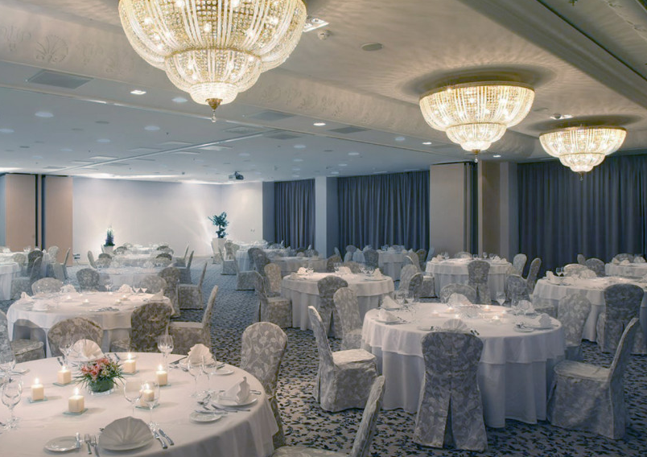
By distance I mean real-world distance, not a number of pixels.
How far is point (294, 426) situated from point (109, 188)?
19111 mm

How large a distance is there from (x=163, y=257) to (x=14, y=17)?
27.4ft

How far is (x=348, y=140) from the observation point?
10.5 metres

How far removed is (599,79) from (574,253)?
9264mm

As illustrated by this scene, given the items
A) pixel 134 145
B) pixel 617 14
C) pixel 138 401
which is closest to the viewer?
pixel 138 401

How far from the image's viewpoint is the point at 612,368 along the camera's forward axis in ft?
14.5

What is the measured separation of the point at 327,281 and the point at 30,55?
179 inches

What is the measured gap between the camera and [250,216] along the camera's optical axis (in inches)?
968

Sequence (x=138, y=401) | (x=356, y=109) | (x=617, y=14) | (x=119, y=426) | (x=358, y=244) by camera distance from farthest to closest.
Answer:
(x=358, y=244)
(x=356, y=109)
(x=617, y=14)
(x=138, y=401)
(x=119, y=426)

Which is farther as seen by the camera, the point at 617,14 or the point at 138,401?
the point at 617,14

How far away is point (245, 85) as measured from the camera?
3.26 m

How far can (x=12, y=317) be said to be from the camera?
6.21 m

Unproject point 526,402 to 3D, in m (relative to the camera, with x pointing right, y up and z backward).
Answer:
(1.77, -1.52, -4.74)

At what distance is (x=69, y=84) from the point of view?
19.0 ft

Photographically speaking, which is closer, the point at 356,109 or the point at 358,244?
the point at 356,109

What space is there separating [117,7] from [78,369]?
2676 mm

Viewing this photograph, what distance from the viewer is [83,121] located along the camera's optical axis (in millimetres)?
8441

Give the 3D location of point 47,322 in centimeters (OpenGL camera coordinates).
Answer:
(-302, -102, -586)

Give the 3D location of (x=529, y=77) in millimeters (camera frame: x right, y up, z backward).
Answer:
(2320, 1698, -6078)

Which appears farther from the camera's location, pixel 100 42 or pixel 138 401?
pixel 100 42

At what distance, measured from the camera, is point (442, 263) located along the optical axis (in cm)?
1213

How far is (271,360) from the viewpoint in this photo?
3933 millimetres

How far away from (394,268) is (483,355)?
1106 cm
